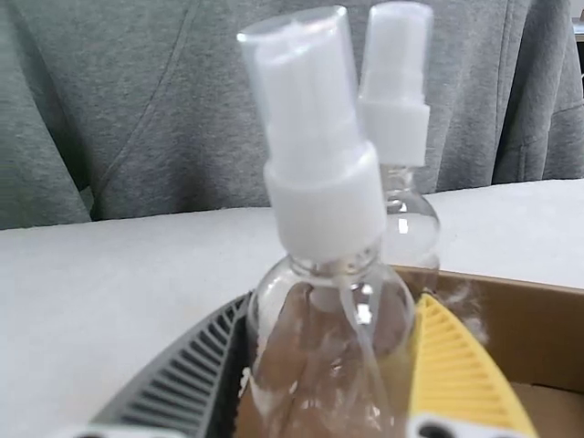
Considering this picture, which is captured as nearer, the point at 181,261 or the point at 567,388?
the point at 567,388

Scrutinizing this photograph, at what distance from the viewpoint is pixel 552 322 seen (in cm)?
18.0

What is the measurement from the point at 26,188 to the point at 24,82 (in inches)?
3.39

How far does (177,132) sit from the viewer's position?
0.32 metres

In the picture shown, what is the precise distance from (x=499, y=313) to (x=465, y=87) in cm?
23.5

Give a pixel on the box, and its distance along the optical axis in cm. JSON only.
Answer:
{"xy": [520, 337], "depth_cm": 18.6}

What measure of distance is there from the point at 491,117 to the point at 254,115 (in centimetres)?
21.4

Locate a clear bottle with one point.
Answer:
[319, 301]

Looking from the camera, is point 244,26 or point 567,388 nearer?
point 567,388

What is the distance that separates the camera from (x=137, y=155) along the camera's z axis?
0.34m

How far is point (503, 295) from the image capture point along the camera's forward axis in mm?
180

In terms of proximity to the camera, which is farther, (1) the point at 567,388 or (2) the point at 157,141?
(2) the point at 157,141

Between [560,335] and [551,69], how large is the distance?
0.26 meters

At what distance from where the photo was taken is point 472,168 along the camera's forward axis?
1.271 feet

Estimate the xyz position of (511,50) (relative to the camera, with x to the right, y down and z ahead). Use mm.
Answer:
(189, -137, 345)

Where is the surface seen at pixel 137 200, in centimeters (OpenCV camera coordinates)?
(-12.6, -1.4, 35.9)

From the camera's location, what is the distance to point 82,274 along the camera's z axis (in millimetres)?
266

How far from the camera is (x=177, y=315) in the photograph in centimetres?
24.3

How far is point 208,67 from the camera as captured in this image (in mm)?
293
